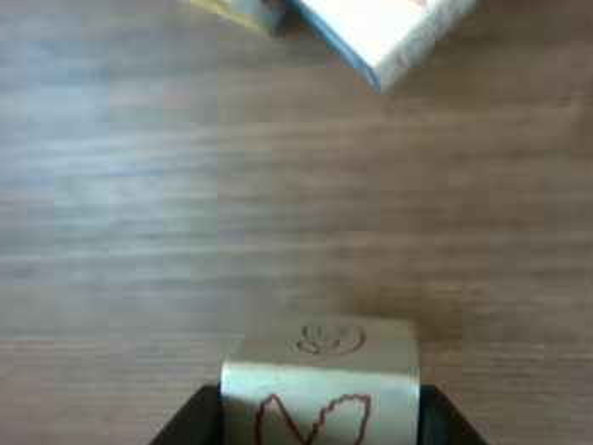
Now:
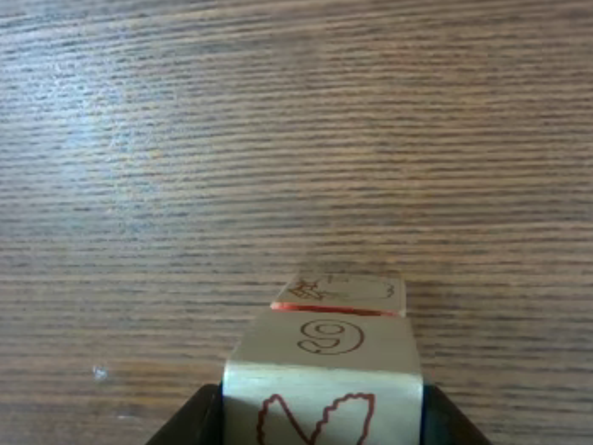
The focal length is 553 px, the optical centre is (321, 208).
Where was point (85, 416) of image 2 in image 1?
out of view
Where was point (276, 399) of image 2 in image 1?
moved
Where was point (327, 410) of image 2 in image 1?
moved
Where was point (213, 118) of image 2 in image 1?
[159, 358]
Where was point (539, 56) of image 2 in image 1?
[505, 312]
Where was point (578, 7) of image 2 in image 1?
[546, 263]
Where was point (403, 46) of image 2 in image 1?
[358, 295]
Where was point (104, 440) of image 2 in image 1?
out of view
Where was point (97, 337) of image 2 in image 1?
out of view
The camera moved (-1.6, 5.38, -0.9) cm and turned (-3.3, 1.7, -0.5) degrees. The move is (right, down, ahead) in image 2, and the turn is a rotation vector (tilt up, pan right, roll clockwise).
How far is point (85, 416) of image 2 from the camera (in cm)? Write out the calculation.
In image 1: out of view, so can't triangulate
Depth by eye: about 16.6 cm
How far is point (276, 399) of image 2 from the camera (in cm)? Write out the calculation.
In image 1: it moved, so can't triangulate
Depth by eye: about 8.4 cm
